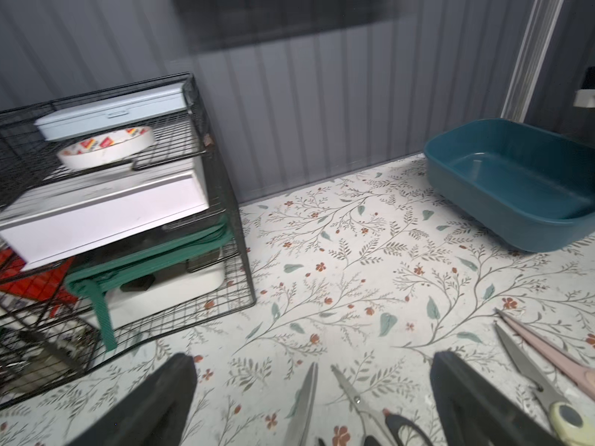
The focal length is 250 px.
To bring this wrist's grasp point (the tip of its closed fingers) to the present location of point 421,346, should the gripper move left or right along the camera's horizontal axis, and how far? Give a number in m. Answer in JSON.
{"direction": "right", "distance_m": 0.133}

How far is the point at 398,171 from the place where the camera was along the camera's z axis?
0.566 meters

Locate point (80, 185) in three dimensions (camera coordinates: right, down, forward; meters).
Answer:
(-0.212, -0.034, 0.256)

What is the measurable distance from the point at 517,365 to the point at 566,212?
0.269m

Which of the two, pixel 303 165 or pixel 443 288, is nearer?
pixel 443 288

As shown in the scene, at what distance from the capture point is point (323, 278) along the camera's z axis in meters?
0.372

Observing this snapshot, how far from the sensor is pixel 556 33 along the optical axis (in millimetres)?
538

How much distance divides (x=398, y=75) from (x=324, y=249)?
41.3 cm

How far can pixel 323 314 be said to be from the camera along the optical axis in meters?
0.327

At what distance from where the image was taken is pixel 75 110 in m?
0.371

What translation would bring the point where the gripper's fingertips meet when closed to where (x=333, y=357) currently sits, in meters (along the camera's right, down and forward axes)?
(0.036, 0.093, 0.186)

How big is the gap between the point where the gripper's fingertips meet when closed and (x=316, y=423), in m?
0.194

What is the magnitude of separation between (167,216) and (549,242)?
449 millimetres

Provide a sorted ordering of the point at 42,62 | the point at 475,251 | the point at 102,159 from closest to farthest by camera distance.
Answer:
the point at 102,159
the point at 475,251
the point at 42,62

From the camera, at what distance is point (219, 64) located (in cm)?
46.7

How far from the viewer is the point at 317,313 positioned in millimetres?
329

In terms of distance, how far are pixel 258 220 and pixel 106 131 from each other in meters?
0.273

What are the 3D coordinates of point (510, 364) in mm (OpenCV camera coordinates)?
(216, 135, 241)

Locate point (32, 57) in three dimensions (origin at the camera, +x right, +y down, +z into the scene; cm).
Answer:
(-40.7, -24.0, 40.7)

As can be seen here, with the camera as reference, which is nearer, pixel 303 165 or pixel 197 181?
pixel 197 181

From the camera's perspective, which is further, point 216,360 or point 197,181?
point 216,360

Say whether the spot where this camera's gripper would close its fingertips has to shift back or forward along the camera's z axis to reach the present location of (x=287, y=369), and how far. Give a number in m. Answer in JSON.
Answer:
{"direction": "forward", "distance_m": 0.187}

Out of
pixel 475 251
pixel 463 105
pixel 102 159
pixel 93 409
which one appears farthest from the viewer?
pixel 463 105

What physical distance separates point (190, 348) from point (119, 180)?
205 millimetres

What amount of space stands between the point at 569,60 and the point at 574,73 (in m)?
0.031

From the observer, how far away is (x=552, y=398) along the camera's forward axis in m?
0.214

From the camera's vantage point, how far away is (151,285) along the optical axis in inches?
13.38
